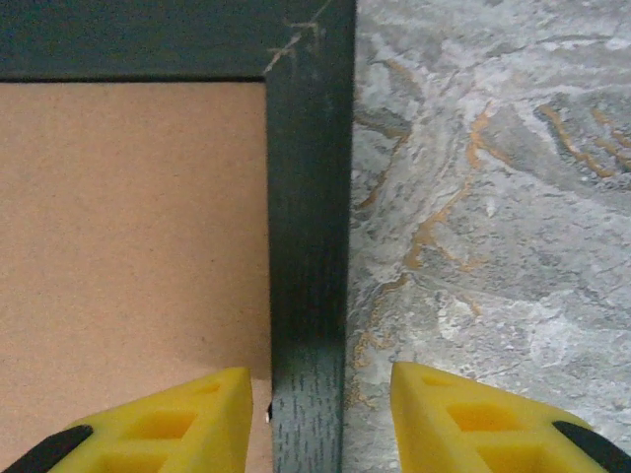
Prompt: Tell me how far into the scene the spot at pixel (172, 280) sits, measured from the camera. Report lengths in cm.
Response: roughly 11.0 cm

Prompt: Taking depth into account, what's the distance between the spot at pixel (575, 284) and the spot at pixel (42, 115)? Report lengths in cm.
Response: roughly 15.1 cm

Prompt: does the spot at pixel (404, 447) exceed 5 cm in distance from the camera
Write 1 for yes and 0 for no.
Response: 1

